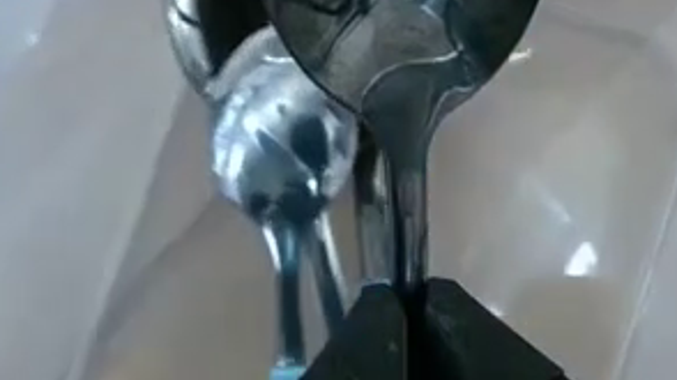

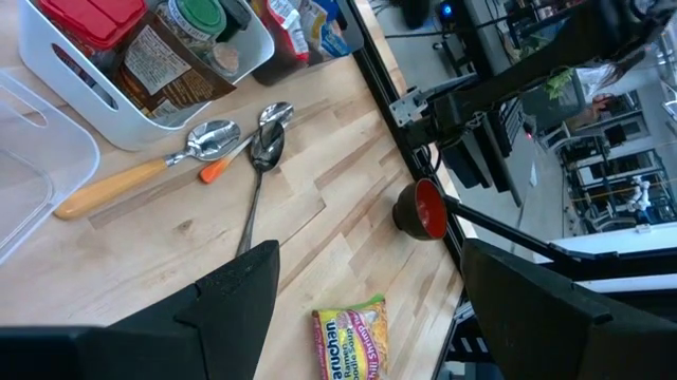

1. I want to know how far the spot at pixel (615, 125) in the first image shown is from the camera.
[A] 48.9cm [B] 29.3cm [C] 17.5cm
C
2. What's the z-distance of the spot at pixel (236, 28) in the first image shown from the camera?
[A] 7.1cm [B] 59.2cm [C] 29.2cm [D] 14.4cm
D
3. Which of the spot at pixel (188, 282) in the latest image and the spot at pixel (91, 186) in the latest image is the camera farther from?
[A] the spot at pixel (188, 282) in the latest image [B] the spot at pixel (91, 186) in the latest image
A
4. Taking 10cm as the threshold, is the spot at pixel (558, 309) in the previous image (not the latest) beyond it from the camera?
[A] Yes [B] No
A
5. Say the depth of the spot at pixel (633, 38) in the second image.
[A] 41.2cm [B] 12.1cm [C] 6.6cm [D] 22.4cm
A
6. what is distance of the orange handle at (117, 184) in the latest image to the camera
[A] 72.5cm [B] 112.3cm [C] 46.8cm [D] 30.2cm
D
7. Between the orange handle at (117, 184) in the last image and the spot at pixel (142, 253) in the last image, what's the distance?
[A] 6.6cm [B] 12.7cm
A
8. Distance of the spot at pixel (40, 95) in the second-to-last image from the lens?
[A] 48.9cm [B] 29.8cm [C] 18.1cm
C
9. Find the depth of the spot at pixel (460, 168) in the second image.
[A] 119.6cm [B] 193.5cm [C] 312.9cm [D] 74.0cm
B
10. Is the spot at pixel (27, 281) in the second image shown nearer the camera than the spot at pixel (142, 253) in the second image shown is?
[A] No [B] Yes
B
